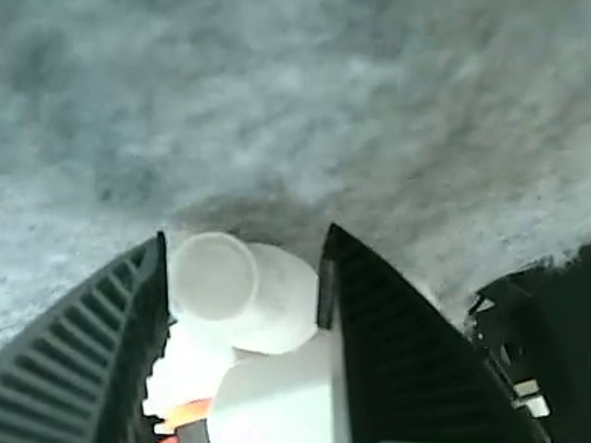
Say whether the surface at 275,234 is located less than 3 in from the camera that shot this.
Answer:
no
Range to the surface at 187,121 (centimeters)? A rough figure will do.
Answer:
Roughly 9 cm from the viewpoint.
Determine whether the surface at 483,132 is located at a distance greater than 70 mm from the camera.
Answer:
yes
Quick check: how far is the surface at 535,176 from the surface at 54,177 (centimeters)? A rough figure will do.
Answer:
Best guess: 11 cm.
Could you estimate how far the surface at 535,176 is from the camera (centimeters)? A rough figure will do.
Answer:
16 cm or so.
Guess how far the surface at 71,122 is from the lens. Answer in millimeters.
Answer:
Looks like 87 mm.
